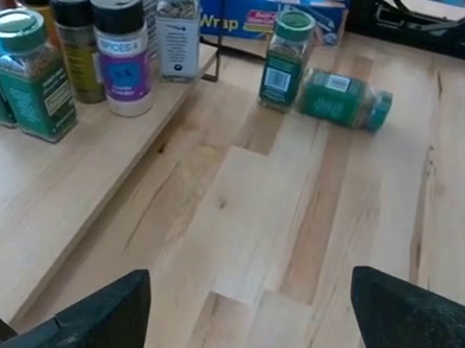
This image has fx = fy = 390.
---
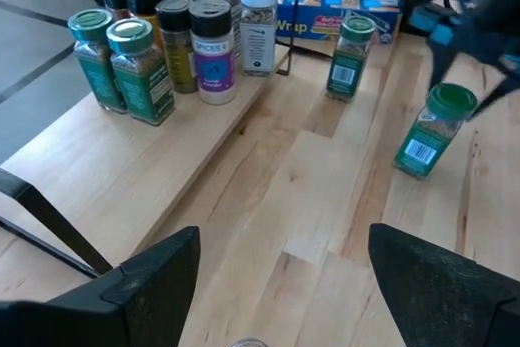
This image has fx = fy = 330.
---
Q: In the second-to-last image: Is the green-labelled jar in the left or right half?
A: right
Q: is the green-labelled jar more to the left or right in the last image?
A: right
